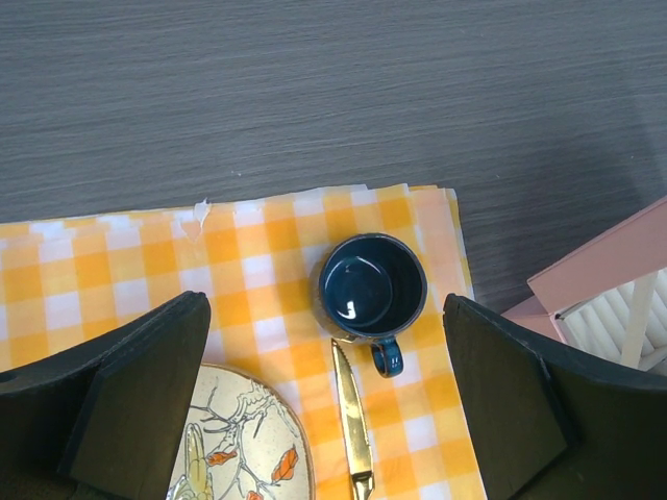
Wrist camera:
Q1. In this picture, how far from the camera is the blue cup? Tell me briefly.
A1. The z-distance from the camera to the blue cup is 34.2 cm.

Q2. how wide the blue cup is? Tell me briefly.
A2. The real width of the blue cup is roughly 7.4 cm.

